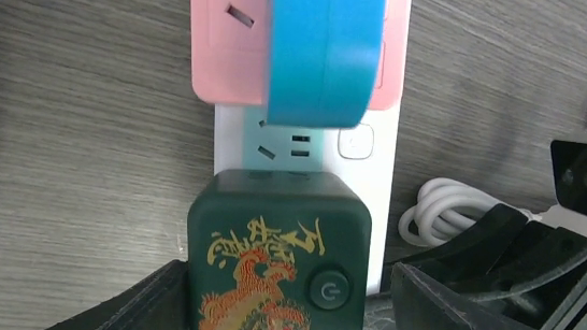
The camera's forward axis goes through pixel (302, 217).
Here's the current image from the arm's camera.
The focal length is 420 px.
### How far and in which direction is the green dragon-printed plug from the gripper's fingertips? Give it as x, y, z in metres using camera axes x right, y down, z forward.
-0.003, -0.012, -0.030

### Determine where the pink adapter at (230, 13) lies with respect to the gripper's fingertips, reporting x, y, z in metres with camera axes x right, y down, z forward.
-0.018, -0.078, -0.026

